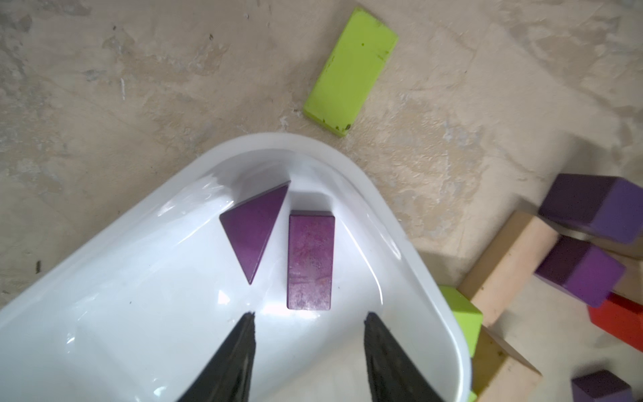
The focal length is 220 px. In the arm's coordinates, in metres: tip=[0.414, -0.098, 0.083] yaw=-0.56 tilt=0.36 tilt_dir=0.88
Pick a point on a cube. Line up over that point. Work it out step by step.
Cube: pixel (577, 268)
Where the gripper would land: (307, 272)
Error right in the image ≈ 0.161 m
Error up in the image ≈ 0.004 m
Image right, in the arm's axes = (cos(yaw), sin(yaw)) = (cos(-0.56), sin(-0.56)) = (0.847, -0.531)
Image up, in the arm's axes = (-sin(yaw), cos(yaw)) = (0.531, 0.847)
Move = error right × image right + error up × image up = 0.161 × (0.847, -0.531) + 0.004 × (0.531, 0.847) = (0.138, -0.082) m
Target = tip + move = (0.414, -0.098) + (0.138, -0.082) = (0.552, -0.180) m
Distance to move = √(0.138² + (-0.082)²) = 0.161 m
Lined up before the move (within 0.02 m)? 0.161 ≥ 0.02, so no
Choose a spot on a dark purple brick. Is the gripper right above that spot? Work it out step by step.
Dark purple brick: pixel (311, 232)
Where the gripper would land: (307, 272)
Error right in the image ≈ 0.002 m
Error up in the image ≈ 0.025 m
Image right, in the arm's axes = (cos(yaw), sin(yaw)) = (cos(-0.56), sin(-0.56)) = (0.847, -0.531)
Image up, in the arm's axes = (-sin(yaw), cos(yaw)) = (0.531, 0.847)
Move = error right × image right + error up × image up = 0.002 × (0.847, -0.531) + 0.025 × (0.531, 0.847) = (0.015, 0.020) m
Target = tip + move = (0.414, -0.098) + (0.015, 0.020) = (0.429, -0.078) m
Distance to move = √(0.015² + 0.020²) = 0.025 m
Lined up (within 0.02 m)? 0.025 ≥ 0.02, so no
